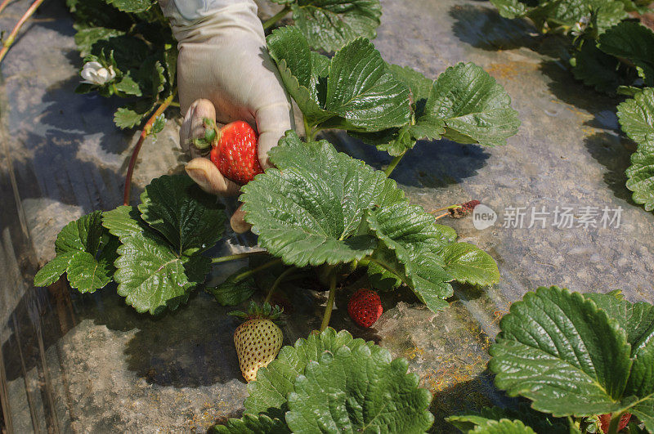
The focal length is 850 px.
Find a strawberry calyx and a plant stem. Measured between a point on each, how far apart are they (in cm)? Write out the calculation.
Strawberry calyx: at (260, 312), depth ≈ 64.1 cm
Plant stem: at (141, 144), depth ≈ 76.7 cm
Gap in the image plane ≈ 18.1 cm
Depth gap = 76.7 - 64.1 = 12.6 cm
Total distance = sqrt(gap in the image plane^2 + depth gap^2) = sqrt(18.1^2 + 12.6^2) = 22.1 cm
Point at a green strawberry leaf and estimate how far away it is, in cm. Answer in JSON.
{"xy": [314, 203], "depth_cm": 61.7}
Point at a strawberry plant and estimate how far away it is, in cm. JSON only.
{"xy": [286, 226], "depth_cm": 59.6}
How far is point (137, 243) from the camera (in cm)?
65.7
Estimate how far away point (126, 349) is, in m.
0.646
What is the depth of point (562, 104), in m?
0.870
